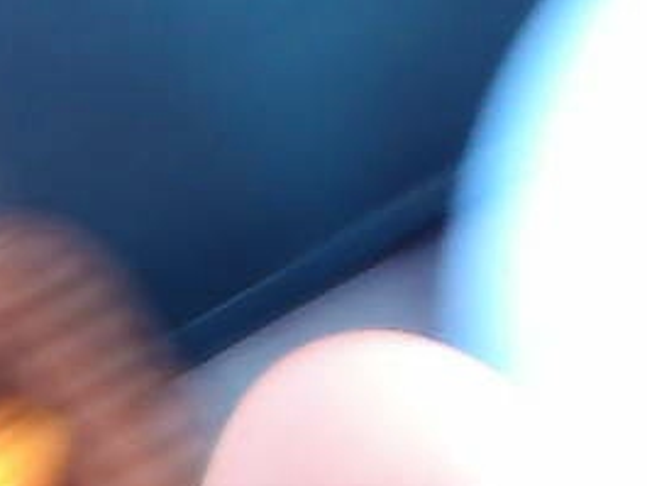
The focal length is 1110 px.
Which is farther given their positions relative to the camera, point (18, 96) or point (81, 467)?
point (18, 96)

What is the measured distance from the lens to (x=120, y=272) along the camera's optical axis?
344mm

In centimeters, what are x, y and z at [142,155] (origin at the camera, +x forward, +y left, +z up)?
(35.9, 5.6, 2.7)

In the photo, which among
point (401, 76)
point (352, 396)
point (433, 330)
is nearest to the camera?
point (352, 396)

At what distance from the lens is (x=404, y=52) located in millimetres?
383

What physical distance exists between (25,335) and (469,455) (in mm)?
189

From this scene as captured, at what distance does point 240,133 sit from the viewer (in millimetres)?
365

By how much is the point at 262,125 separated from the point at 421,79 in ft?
0.187

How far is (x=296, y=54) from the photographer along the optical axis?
377 mm

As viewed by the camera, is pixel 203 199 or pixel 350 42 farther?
pixel 350 42

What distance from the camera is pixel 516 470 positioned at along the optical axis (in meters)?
0.106

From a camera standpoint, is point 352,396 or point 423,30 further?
point 423,30

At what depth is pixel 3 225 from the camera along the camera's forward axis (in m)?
0.347

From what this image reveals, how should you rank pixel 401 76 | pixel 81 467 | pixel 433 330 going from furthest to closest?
1. pixel 401 76
2. pixel 433 330
3. pixel 81 467

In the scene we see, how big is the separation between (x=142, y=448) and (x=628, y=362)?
12.2 centimetres

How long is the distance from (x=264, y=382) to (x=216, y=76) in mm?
263

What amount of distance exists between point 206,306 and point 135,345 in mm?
24

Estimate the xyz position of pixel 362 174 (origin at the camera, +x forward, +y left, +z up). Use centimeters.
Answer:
(36.5, -1.3, 2.2)

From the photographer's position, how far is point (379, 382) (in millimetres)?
111

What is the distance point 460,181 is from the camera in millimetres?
368

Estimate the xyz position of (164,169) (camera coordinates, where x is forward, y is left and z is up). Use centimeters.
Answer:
(35.8, 4.9, 2.2)

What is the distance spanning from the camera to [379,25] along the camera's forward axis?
1.263 feet
